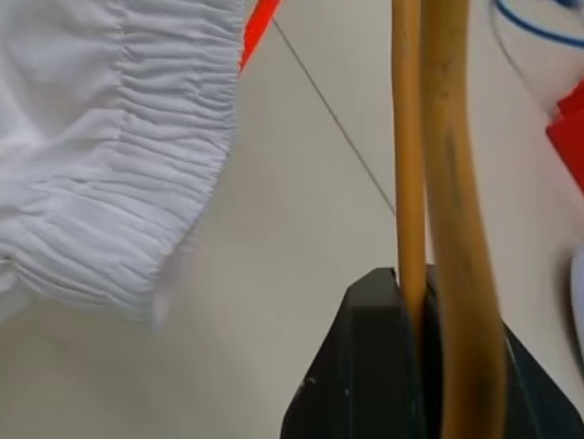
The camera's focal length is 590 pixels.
The extra depth of point (x=299, y=47) over point (x=322, y=378) is 8.1 in.
From the lens, point (x=33, y=271) is about 4.2 in away.
Going straight from point (x=131, y=56) to point (x=299, y=47) covers 7.0 in.
Going straight from point (x=488, y=78) to point (x=313, y=411) covers 15.2 in.
